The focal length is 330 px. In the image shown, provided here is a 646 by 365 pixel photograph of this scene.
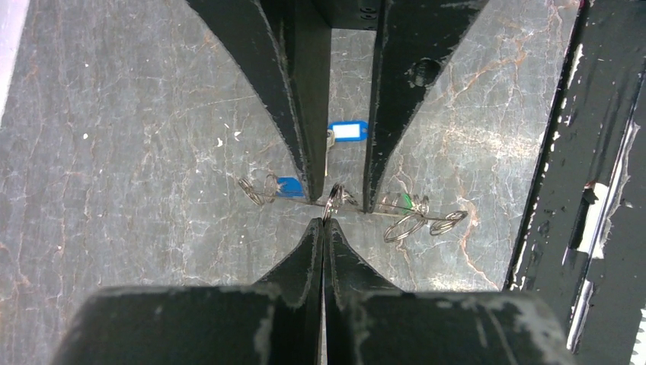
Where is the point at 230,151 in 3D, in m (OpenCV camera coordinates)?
(-0.119, -0.039, 0.401)

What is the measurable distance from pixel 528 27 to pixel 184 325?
0.418 m

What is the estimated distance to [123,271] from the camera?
0.427 metres

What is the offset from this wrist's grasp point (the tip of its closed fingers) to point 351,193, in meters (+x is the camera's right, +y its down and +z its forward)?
(0.028, -0.007, 0.220)

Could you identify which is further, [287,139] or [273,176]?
[273,176]

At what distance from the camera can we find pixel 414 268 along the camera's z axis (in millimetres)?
354

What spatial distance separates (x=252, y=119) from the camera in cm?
39.7

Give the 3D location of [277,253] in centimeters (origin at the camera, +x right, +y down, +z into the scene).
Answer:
(-5.9, 8.2, 38.6)

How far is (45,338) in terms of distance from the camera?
449 millimetres

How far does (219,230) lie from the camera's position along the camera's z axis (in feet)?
1.316

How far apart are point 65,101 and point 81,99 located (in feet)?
0.089

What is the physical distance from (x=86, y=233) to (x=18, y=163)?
15.3cm

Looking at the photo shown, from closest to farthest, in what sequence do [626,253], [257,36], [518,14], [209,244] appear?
[257,36] < [626,253] < [518,14] < [209,244]

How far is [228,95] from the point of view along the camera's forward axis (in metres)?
0.404

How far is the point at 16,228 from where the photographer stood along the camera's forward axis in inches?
18.28

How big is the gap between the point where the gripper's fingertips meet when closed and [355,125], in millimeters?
238

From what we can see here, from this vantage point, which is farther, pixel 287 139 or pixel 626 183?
pixel 626 183

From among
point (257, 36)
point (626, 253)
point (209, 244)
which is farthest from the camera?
point (209, 244)

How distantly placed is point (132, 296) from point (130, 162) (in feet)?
1.525

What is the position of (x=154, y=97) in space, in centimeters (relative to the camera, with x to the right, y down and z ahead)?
(-22.6, -11.2, 42.6)

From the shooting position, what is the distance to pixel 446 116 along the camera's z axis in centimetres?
35.3

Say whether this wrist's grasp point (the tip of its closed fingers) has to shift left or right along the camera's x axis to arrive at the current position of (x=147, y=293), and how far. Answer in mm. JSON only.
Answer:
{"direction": "left", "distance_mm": 17}

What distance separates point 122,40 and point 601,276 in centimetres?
62.2

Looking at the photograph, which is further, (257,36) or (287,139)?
(287,139)

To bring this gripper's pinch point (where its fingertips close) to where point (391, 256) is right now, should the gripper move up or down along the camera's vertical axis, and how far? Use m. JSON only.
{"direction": "down", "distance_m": 0.061}

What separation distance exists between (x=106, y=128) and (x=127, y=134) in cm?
3.6

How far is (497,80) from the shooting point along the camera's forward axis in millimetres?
343
